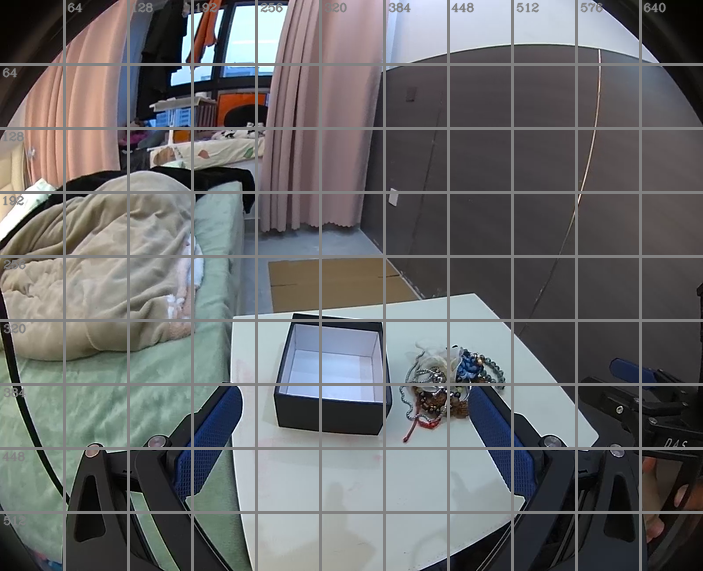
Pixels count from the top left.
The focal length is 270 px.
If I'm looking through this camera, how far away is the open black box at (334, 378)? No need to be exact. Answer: 0.31 meters
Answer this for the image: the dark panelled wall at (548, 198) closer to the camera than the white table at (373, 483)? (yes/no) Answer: No
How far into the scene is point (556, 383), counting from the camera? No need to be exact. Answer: 0.32 meters
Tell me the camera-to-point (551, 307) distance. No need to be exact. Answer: 0.63 meters
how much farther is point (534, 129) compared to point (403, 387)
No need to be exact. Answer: 0.24 meters
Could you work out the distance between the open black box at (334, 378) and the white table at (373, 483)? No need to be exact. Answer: 0.13 meters
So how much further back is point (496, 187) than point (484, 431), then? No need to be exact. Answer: 0.68 meters
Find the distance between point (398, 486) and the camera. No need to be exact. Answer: 0.21 meters
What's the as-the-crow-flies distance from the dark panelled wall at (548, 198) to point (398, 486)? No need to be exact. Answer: 0.79 meters
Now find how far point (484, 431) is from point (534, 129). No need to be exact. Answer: 0.89 meters
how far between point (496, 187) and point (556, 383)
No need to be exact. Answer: 0.70 meters
